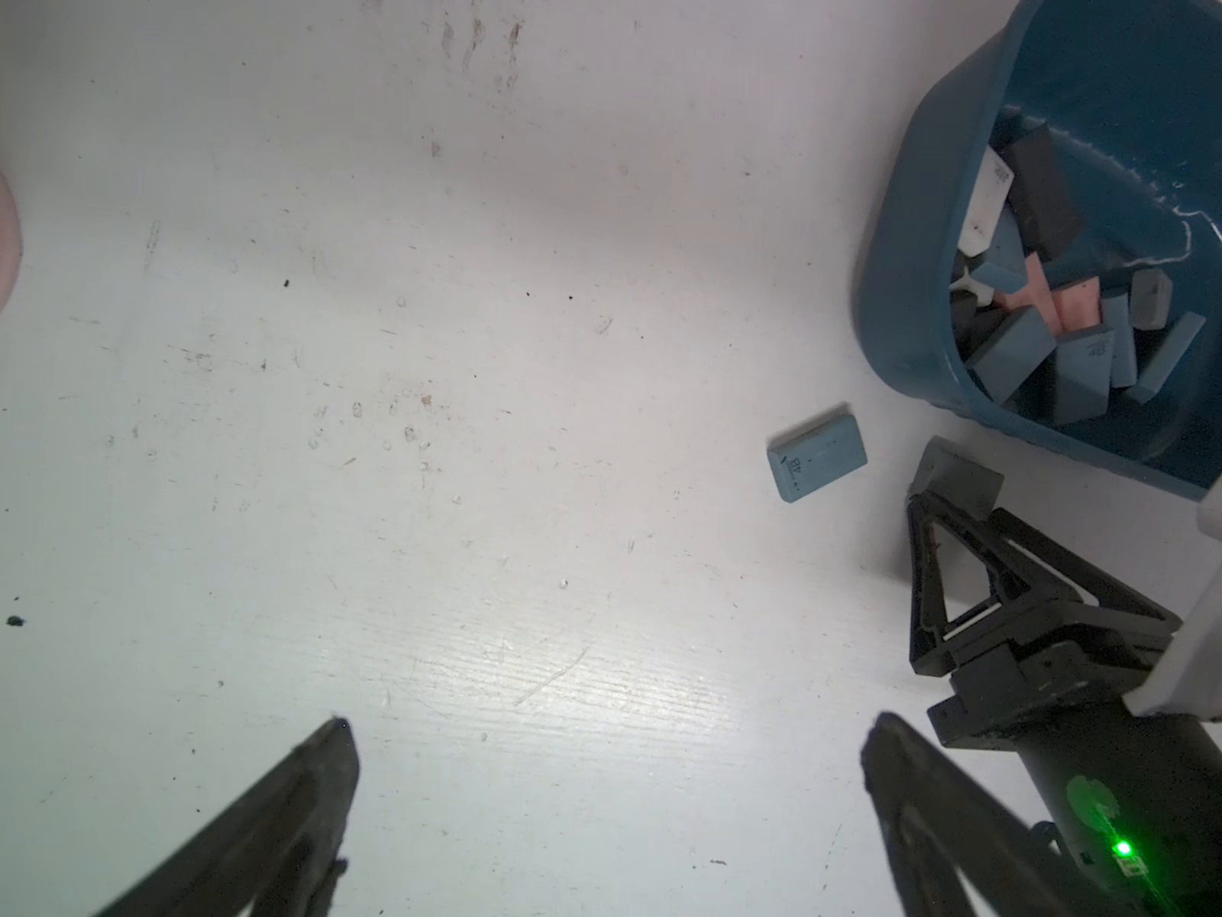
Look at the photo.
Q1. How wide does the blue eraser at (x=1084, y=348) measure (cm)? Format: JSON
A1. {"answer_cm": 3}

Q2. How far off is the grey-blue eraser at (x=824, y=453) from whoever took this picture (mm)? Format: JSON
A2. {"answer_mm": 246}

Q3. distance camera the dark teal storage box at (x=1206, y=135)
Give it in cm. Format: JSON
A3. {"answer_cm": 24}

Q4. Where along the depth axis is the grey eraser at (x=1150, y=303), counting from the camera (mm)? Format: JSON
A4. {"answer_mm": 251}

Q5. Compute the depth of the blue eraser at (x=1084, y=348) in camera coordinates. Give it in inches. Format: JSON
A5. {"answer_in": 10}

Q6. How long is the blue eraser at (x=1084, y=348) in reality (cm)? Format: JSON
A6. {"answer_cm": 4}

